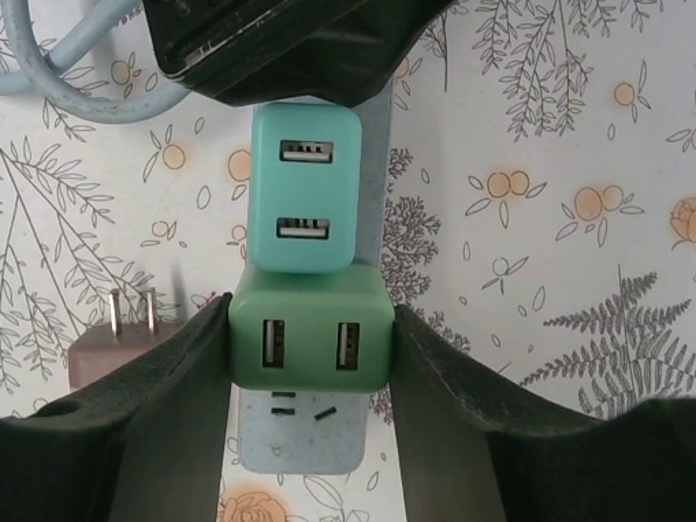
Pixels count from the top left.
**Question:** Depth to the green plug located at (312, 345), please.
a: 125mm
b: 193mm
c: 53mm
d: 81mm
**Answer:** a: 125mm

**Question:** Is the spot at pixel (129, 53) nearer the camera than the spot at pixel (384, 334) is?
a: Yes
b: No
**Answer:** b: No

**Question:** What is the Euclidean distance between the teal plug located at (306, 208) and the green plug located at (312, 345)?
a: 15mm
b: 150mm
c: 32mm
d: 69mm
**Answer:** c: 32mm

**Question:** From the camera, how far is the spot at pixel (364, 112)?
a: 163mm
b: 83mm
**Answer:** a: 163mm

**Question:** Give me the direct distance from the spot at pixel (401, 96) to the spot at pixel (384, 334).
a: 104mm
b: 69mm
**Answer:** a: 104mm

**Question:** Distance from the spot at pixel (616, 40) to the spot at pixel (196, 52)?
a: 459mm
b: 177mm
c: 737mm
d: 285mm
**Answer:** b: 177mm

